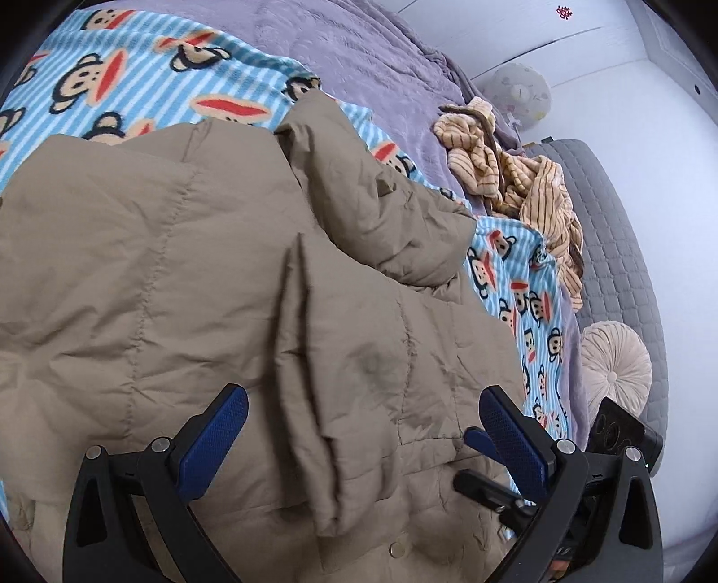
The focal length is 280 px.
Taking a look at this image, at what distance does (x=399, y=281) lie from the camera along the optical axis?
24.1 centimetres

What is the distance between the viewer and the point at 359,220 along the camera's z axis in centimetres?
18.6

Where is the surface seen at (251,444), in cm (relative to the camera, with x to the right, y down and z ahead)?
(-5.0, 6.2, 10.7)

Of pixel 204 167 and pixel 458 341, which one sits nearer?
pixel 204 167

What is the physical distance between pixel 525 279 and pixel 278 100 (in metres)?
0.516

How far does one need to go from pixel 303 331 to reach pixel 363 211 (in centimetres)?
10.6

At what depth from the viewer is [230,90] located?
0.544ft

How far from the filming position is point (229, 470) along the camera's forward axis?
3.78 inches

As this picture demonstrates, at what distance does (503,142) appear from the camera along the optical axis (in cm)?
83.0

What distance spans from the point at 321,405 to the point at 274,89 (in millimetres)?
275

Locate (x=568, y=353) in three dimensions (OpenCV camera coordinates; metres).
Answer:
(0.567, 0.128, 0.596)

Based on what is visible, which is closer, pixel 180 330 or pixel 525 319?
pixel 180 330

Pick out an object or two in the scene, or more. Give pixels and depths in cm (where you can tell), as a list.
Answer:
- purple bedspread [359, 54]
- grey quilted headboard [619, 233]
- tan quilted puffer jacket [179, 268]: 9.5 cm
- blue striped monkey-print blanket [134, 58]
- crumpled beige striped garment [515, 179]: 54.2 cm
- round cushion [615, 363]

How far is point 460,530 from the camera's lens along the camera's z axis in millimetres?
192

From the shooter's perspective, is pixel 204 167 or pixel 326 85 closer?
pixel 204 167

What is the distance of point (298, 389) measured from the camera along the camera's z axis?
11.5 cm

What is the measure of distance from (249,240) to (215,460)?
9.6 cm

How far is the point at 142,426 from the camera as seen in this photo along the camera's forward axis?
7.5 centimetres
